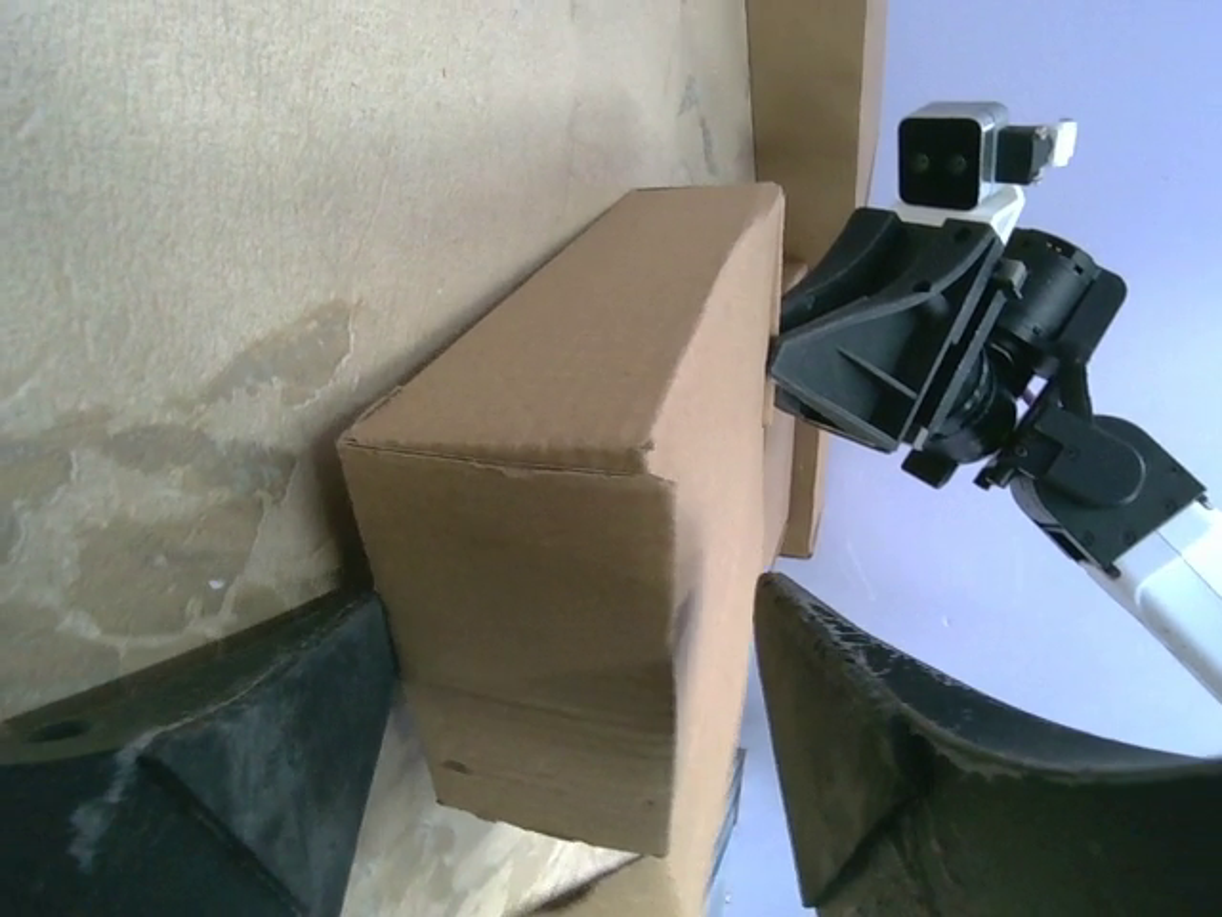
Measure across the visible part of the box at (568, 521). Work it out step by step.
Real size ~ 13.7 cm
Endpoints: (558, 256), (581, 838)
Size in the image = sqrt((581 - 558)**2 + (838 - 256)**2) = 582 px
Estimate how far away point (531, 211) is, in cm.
19.4
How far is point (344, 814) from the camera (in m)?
0.114
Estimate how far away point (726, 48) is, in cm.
35.8
